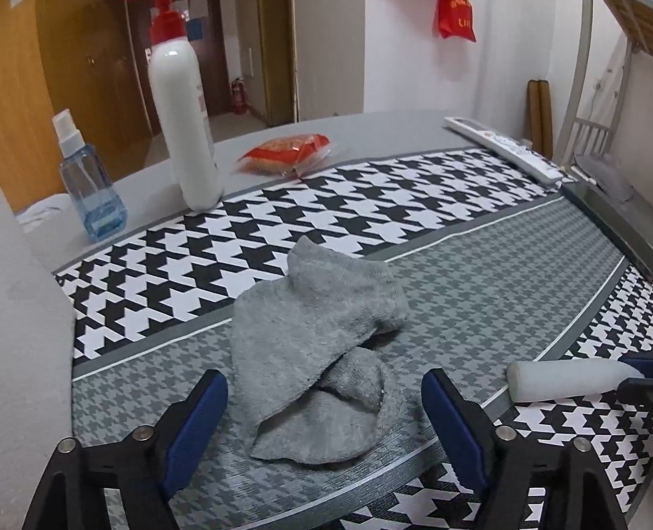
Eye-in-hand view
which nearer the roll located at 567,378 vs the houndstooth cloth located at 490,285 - The roll.
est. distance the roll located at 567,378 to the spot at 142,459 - 18.2 cm.
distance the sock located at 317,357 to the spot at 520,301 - 13.7 cm.
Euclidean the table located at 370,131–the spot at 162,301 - 31.8 cm.
